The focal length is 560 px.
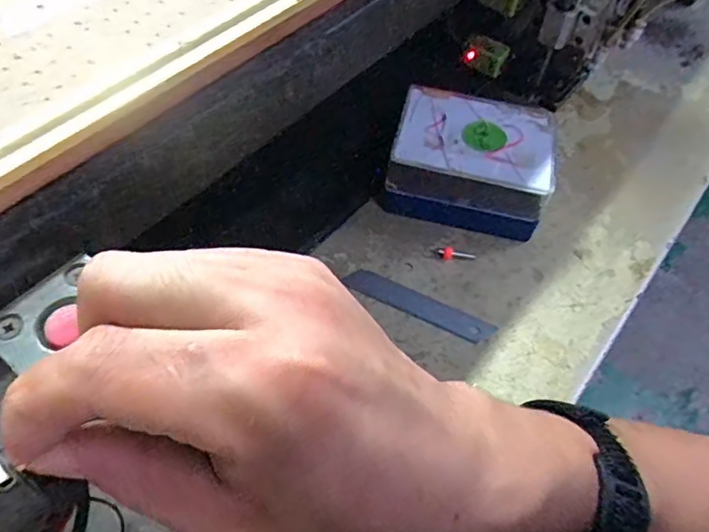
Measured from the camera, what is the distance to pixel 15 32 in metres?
0.214

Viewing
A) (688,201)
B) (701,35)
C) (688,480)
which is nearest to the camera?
(688,480)

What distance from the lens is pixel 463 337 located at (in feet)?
1.144

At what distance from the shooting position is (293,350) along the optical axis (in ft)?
0.436

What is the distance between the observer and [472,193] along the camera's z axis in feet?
1.208

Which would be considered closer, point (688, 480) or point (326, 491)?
point (326, 491)

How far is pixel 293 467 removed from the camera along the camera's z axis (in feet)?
0.429

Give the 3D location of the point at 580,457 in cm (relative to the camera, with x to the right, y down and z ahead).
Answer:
(8.7, 7.4, 21.6)

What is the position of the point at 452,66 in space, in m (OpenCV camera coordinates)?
(0.074, -0.151, 0.421)

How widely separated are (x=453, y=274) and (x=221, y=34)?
0.220m

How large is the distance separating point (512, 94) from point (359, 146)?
0.430ft

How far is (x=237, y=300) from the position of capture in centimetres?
14.2

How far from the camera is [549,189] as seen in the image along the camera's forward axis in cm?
35.3

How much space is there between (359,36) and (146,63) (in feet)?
0.364

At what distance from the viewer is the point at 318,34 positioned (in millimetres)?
252

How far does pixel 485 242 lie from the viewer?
15.33 inches

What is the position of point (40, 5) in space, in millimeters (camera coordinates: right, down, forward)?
(-127, -105, 224)

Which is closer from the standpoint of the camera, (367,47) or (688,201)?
(367,47)

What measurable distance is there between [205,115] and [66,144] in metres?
0.053

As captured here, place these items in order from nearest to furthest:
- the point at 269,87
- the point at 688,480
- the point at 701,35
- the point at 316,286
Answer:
1. the point at 316,286
2. the point at 269,87
3. the point at 688,480
4. the point at 701,35

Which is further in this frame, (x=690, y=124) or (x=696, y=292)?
(x=696, y=292)

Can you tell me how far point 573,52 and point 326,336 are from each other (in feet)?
1.152

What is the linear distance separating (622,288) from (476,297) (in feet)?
0.334
